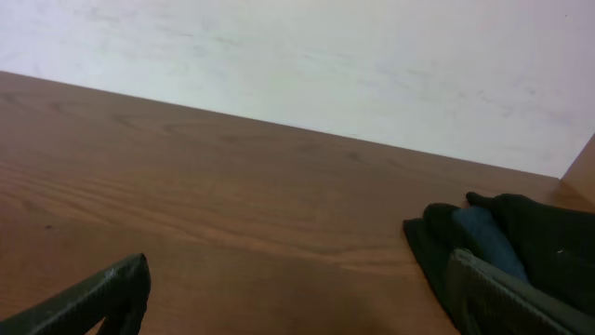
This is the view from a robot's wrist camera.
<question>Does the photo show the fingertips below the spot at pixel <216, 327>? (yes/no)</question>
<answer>No</answer>
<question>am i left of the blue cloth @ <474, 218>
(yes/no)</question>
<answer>Yes</answer>
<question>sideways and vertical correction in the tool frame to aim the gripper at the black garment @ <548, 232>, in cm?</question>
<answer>Right by 31.5 cm, then down by 15.8 cm</answer>
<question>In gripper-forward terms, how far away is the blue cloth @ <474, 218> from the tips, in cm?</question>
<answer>26.5 cm</answer>
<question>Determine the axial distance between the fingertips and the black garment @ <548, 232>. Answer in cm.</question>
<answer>23.5 cm</answer>
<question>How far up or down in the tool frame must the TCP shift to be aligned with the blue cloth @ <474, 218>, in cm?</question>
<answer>Down by 15.7 cm</answer>
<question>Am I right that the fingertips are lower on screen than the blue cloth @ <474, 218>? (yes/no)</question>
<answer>Yes</answer>
